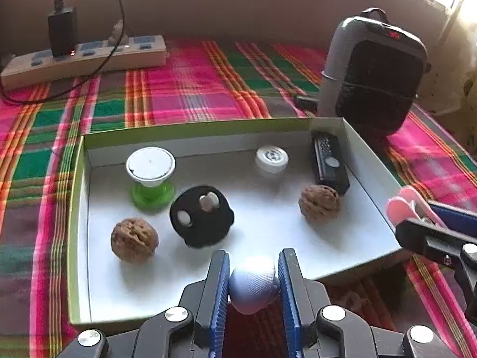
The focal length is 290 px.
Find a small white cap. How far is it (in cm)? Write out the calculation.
Pixel: (271, 159)
Endpoints: (255, 160), (288, 160)
Size in the image = 288 - 255 = 33 px
True size ≈ 2.8 cm
Distance from the camera = focal length × true size / size in the image = 290 × 2.8 / 33 = 24.6 cm
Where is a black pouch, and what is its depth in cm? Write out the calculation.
Pixel: (202, 215)
Endpoints: (185, 191), (218, 242)
Size in the image = √((218 - 185)² + (242 - 191)²) = 61 px
True size ≈ 4.0 cm
Distance from the camera = focal length × true size / size in the image = 290 × 4.0 / 61 = 19.0 cm
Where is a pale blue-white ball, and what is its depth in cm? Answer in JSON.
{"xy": [253, 286], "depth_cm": 10.4}
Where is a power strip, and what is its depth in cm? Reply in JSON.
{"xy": [85, 61], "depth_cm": 31.8}
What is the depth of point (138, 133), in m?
0.211
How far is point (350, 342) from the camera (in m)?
0.063
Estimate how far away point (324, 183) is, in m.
0.228
